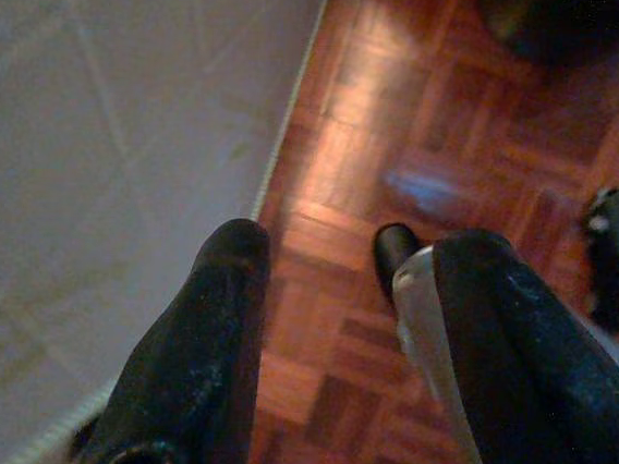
depth from camera for pixel (0,322)
Use cm. Number only.
20
Say the depth of pixel (477,13). Use cm. Number only.
58
Which object lies further away from the lens, pixel (111,287) or pixel (63,113)?
pixel (111,287)
Distance between pixel (0,322) and pixel (63,113) please
Use cm. Number only.
10
I'd like to know the distance between pixel (448,314) and pixel (477,13). Use cm. Number only.
62
Say how much deeper pixel (355,310) sits than pixel (448,314). Use cm. Number only.
56
Looking at this photo, what's the depth of pixel (351,130) (cm)? Number only.
63
